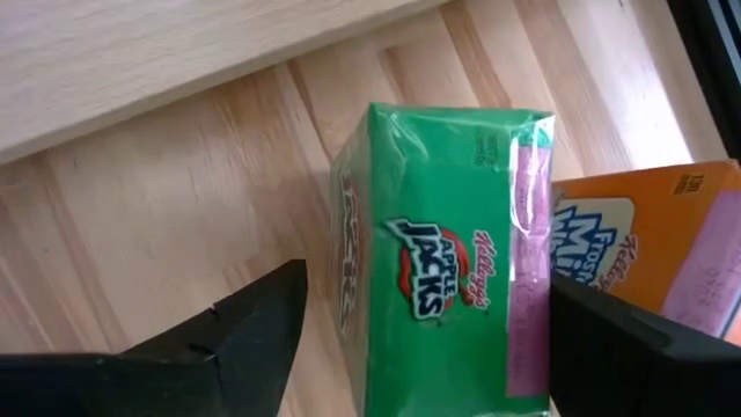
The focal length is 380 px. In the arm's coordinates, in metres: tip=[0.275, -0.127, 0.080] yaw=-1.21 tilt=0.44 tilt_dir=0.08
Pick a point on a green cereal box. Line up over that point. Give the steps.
Green cereal box: at (446, 289)
Where the gripper would land: (413, 274)
Gap right in the picture: about 0.000 m
Gap up in the picture: about 0.000 m
Picture right, in the arm's axes = (cos(yaw), sin(yaw)) = (cos(-1.21), sin(-1.21)) = (0.353, -0.936)
Picture up, in the arm's axes = (-sin(yaw), cos(yaw)) = (0.936, 0.353)
Move = gap right * picture right + gap up * picture up = 0.000 * (0.353, -0.936) + 0.000 * (0.936, 0.353) = (0.000, 0.000) m
Target = tip + move = (0.275, -0.127) + (0.000, 0.000) = (0.275, -0.127) m
Distance to move = sqrt(0.000^2 + 0.000^2) = 0.000 m
Lined up before moving (within 0.02 m)? 0.000 < 0.02, so yes
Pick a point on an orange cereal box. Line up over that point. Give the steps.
Orange cereal box: at (648, 255)
Where the gripper would land: (413, 274)
Gap right in the picture: about 0.060 m
Gap up in the picture: about 0.006 m
Picture right, in the arm's axes = (cos(yaw), sin(yaw)) = (cos(-1.21), sin(-1.21)) = (0.353, -0.936)
Picture up, in the arm's axes = (-sin(yaw), cos(yaw)) = (0.936, 0.353)
Move = gap right * picture right + gap up * picture up = 0.060 * (0.353, -0.936) + 0.006 * (0.936, 0.353) = (0.027, -0.054) m
Target = tip + move = (0.275, -0.127) + (0.027, -0.054) = (0.302, -0.181) m
Distance to move = sqrt(0.027^2 + (-0.054)^2) = 0.060 m
Lined up before moving (within 0.02 m)? 0.060 >= 0.02, so no
